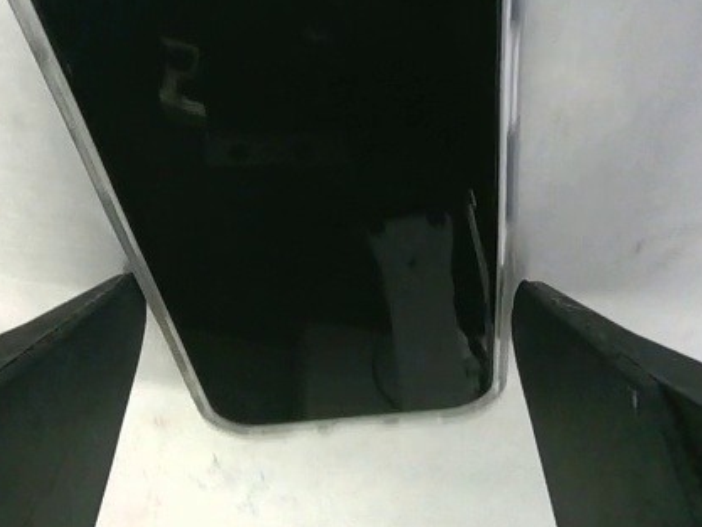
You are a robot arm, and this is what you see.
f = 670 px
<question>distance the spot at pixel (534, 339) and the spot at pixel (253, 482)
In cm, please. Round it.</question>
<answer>11 centimeters.</answer>
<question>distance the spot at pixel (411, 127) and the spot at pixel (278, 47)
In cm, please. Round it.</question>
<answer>3 centimeters.</answer>
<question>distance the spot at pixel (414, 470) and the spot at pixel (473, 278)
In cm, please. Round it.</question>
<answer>9 centimeters.</answer>
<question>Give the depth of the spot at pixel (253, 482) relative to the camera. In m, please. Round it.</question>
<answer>0.21 meters.</answer>
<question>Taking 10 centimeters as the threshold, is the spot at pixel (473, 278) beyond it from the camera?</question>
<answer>Yes.</answer>
